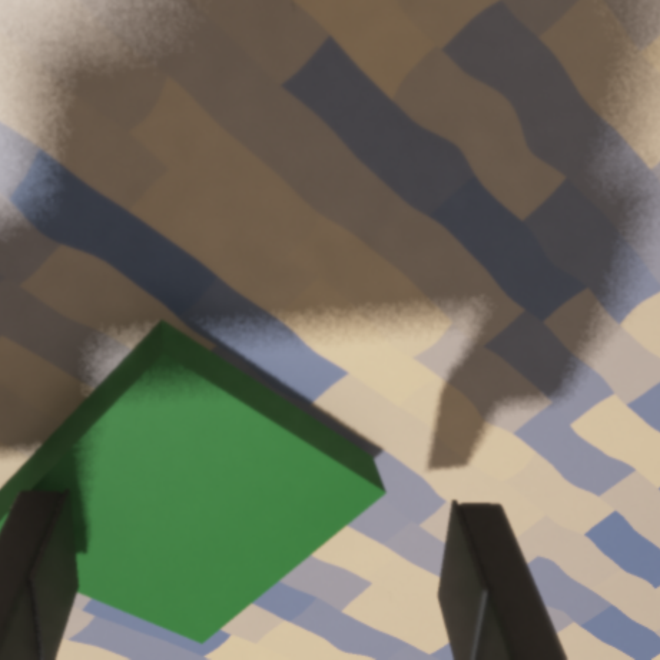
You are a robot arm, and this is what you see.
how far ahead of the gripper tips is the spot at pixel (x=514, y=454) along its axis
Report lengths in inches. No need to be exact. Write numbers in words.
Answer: one inch
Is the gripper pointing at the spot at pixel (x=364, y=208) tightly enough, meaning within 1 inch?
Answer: no
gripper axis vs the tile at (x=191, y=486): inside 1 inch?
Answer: yes
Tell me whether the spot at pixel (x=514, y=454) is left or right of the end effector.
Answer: right
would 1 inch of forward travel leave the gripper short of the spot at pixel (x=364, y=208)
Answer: no
